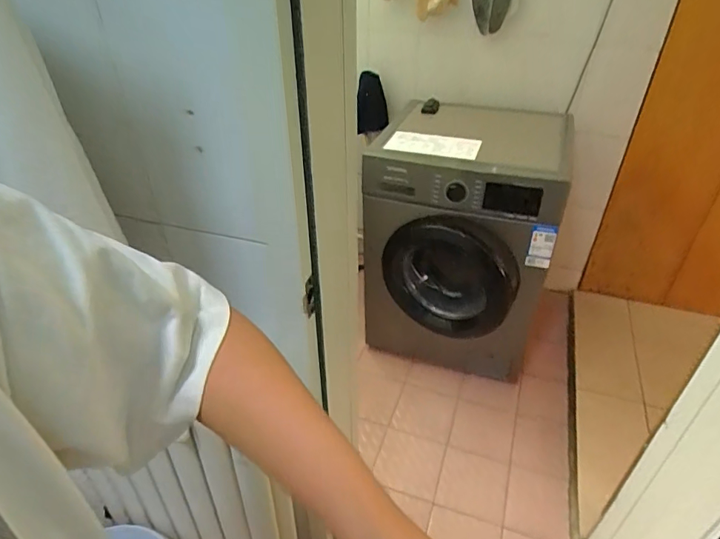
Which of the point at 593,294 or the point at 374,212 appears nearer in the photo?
the point at 374,212

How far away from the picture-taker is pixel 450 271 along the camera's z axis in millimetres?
1598

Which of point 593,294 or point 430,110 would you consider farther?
point 593,294

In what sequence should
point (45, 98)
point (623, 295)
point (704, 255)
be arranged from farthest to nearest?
point (623, 295) > point (704, 255) > point (45, 98)

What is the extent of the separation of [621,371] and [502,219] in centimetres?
94.7

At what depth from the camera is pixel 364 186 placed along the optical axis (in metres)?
1.48

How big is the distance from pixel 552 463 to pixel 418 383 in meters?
0.51

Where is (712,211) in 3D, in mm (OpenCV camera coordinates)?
(1380, -228, 1856)

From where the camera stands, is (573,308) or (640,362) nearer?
(640,362)

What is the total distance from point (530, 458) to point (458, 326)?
0.50 metres

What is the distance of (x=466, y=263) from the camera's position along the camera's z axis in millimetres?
1548

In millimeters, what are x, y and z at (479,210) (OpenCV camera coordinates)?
(352, -173, 1394)

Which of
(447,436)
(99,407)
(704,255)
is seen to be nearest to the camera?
(99,407)

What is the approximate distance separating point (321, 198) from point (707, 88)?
1535mm

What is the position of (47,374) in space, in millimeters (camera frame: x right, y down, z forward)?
(-154, 52, 234)

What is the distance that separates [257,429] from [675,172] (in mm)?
2047

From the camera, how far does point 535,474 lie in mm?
1554

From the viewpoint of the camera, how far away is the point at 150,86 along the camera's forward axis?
56.8 centimetres

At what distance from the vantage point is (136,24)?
508 mm

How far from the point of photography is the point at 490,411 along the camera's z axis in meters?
1.71

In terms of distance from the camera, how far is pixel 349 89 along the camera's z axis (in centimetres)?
83.0

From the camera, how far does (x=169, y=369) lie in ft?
1.02

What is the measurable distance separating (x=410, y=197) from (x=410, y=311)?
0.48m
